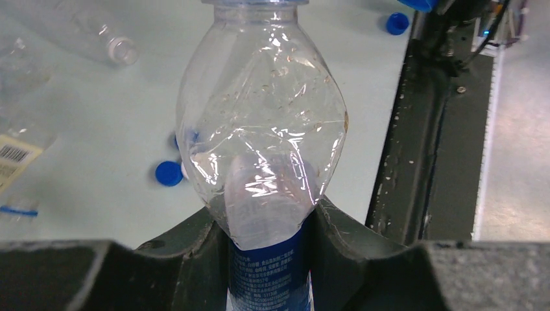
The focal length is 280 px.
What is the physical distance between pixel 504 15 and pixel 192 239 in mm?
547

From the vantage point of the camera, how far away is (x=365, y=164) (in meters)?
0.350

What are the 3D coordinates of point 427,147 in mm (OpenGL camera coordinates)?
(193, 11, -355)

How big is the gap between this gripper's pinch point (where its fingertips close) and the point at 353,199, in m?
0.214

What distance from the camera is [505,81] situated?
1.273 ft

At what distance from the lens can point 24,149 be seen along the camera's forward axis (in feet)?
0.999

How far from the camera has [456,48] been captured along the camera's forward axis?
39.0cm

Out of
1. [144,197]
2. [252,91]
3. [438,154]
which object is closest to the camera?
[252,91]

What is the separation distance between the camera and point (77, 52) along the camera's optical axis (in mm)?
375

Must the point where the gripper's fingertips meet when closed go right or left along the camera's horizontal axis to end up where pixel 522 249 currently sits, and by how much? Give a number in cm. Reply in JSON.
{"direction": "right", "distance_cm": 3.1}

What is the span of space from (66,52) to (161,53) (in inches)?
5.04

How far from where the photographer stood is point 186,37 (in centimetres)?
38.9

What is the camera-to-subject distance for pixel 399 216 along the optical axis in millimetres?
331

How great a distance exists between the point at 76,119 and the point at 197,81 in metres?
0.345

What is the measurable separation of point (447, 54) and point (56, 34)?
1.789 feet

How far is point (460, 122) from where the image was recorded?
36.5cm

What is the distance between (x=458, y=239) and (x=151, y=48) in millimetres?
462

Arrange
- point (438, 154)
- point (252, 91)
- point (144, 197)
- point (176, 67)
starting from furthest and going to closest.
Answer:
point (176, 67) > point (438, 154) > point (144, 197) > point (252, 91)

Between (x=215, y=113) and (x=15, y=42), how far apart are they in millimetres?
416

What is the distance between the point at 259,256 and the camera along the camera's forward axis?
0.308ft

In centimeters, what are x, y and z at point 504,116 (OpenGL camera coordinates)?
(30.8, 5.3, -37.3)

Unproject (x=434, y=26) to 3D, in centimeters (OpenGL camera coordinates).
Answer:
(22.7, 18.7, -39.9)

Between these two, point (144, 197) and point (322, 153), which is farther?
point (144, 197)

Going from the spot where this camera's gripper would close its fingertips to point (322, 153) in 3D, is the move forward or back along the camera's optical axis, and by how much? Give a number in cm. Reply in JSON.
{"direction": "back", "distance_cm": 4.7}

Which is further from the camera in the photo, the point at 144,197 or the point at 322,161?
the point at 144,197

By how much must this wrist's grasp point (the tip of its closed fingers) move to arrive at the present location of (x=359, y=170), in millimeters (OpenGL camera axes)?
(106, 0, -198)

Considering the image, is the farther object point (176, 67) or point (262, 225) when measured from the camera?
point (176, 67)
